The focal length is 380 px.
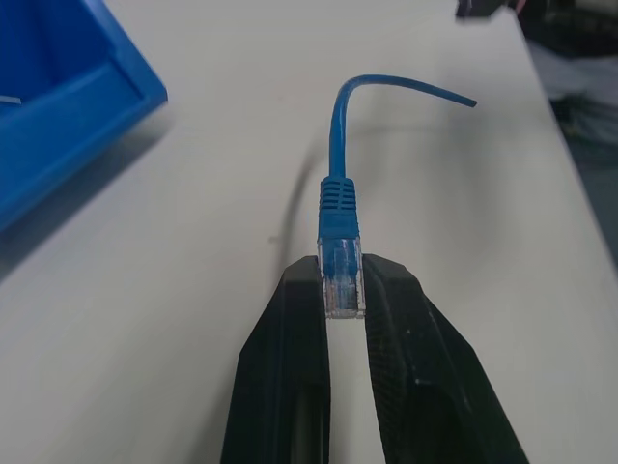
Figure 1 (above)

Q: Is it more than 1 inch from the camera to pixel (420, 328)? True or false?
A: true
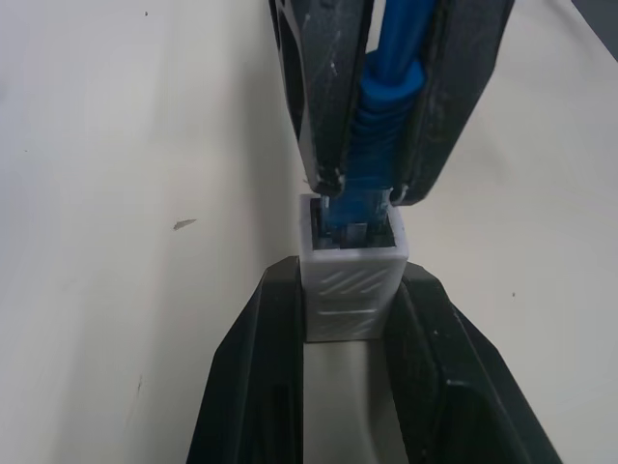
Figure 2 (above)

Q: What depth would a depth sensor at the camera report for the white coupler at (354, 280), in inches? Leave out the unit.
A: 3.0
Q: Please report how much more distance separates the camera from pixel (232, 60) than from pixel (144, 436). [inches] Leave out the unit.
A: 3.1
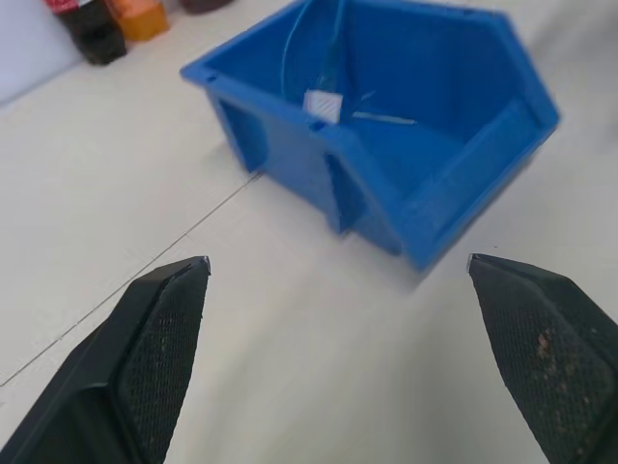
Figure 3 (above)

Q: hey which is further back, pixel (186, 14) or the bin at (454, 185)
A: pixel (186, 14)
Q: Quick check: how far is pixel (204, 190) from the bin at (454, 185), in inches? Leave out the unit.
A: 7.2
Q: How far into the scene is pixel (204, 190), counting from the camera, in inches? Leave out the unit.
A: 11.4
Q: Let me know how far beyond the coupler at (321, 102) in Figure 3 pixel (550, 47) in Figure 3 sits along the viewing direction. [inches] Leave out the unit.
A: 1.9
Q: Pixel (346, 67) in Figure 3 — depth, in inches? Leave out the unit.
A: 11.2
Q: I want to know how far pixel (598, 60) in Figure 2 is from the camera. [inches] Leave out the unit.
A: 6.5
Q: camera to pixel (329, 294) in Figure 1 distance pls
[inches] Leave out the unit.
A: 3.7
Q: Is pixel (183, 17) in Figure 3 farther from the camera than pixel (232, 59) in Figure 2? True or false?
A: true
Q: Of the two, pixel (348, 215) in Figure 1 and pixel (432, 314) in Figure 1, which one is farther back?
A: pixel (348, 215) in Figure 1
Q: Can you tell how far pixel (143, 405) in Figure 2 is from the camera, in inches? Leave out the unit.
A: 3.5
